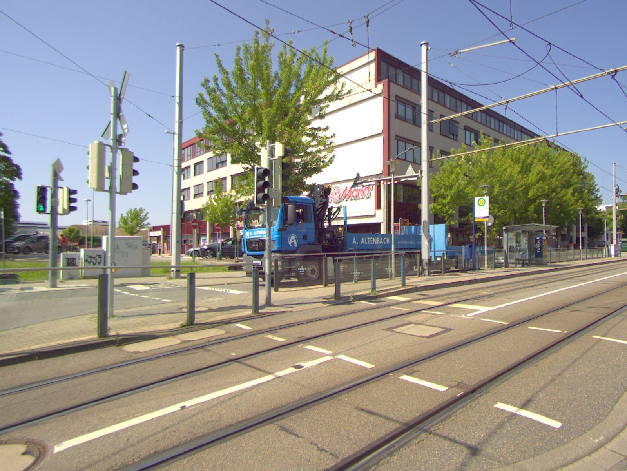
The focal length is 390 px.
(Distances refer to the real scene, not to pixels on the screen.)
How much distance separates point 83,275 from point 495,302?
14337 millimetres

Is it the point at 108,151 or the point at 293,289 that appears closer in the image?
the point at 108,151

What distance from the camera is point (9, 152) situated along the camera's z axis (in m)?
39.7

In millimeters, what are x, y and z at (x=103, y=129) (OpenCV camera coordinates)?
(-4145, -2002, 7751)

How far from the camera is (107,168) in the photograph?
24.8ft

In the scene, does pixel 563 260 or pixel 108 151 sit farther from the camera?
pixel 563 260

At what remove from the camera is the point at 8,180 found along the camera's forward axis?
40.3 metres

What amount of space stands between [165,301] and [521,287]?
1031cm

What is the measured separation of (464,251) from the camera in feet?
60.2

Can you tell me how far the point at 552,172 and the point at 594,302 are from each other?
36.4m

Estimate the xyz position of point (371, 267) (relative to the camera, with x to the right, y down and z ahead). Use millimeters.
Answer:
(1684, 903, 11146)

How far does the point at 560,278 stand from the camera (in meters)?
14.6

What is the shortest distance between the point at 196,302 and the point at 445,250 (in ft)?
48.8

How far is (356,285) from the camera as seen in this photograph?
11.3m

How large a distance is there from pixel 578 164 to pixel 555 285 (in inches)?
1601

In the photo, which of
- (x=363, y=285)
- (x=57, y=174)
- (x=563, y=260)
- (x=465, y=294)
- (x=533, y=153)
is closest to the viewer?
(x=465, y=294)

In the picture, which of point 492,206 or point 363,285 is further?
point 492,206

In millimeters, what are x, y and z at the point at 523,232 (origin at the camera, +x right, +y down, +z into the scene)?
(14041, -160, 25358)

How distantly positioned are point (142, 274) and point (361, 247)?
888 centimetres

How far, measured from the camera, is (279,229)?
41.9 feet

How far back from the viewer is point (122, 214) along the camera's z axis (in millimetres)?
45262

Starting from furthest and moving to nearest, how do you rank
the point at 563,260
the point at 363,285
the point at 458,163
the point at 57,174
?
the point at 458,163 > the point at 563,260 > the point at 57,174 > the point at 363,285

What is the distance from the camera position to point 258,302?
8886 millimetres
